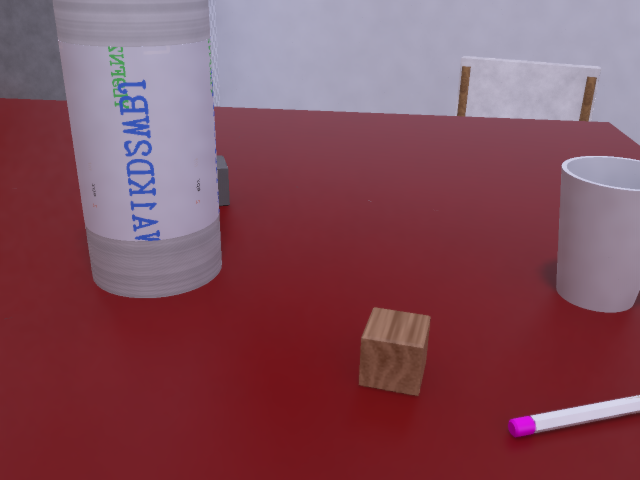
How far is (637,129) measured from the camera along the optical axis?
9.340 feet

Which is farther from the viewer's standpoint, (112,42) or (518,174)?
(518,174)

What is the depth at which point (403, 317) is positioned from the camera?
0.33 m

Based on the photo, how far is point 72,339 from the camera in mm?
362

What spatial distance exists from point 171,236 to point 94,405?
119 millimetres

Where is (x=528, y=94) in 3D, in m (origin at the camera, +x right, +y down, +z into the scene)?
(0.658, -0.460, 2.007)

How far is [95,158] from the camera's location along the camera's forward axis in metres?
0.37

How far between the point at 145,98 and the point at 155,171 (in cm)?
4.3

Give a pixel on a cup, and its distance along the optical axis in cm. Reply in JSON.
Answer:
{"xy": [599, 233], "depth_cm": 37.6}

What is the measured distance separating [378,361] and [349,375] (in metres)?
0.03

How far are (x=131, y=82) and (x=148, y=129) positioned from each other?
0.090ft

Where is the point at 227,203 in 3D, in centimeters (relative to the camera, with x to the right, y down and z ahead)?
(-8.1, -3.2, 55.5)

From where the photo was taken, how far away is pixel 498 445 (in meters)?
0.29

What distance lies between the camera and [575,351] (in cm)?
36.0

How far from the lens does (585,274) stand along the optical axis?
0.39 meters

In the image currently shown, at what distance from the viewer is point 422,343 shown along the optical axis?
1.016 feet

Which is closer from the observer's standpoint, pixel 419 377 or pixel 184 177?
pixel 419 377

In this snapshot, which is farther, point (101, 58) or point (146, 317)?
point (146, 317)
